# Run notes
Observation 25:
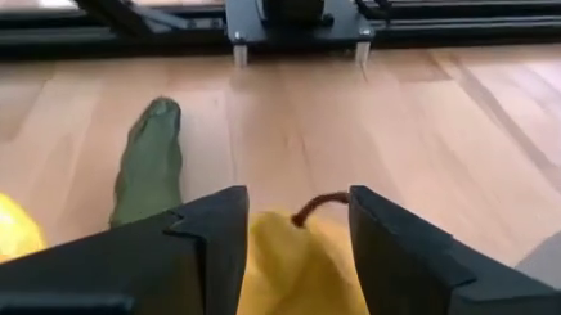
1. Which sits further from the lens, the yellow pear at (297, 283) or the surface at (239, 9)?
The surface at (239, 9).
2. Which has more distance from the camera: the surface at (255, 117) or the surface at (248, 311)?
The surface at (255, 117).
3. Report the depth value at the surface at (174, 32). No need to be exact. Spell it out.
Thirty-five centimetres.
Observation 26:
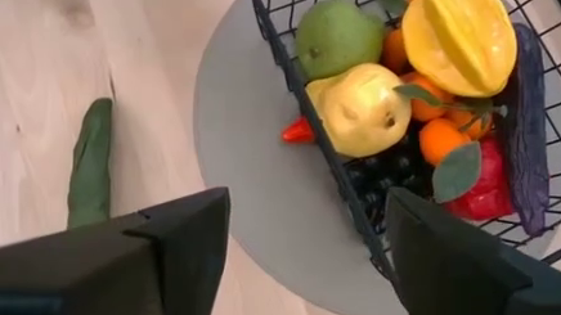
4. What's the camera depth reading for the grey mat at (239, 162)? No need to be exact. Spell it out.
Thirty-eight centimetres.
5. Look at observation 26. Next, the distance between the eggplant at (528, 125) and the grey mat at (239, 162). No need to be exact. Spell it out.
Twenty-four centimetres.
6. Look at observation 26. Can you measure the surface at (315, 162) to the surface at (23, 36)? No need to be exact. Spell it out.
Thirty centimetres.
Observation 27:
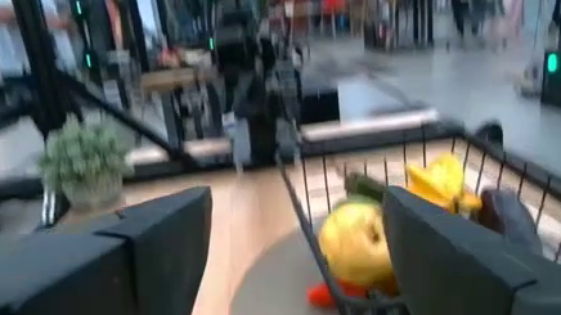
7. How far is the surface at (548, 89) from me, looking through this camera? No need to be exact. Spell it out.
Three hundred sixty-two centimetres.
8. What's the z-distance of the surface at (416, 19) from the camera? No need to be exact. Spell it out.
Five hundred thirty-one centimetres.
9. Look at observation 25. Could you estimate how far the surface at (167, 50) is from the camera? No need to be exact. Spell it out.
Thirty-six centimetres.
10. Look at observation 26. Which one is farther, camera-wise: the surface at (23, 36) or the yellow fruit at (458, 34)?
The surface at (23, 36).
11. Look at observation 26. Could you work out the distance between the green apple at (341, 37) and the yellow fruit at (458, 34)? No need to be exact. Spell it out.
Nine centimetres.
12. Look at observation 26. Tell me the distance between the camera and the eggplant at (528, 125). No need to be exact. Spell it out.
Thirty-two centimetres.
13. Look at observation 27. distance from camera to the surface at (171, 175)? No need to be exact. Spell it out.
Seventy-eight centimetres.
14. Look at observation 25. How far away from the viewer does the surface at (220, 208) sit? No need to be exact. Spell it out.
Eight centimetres.
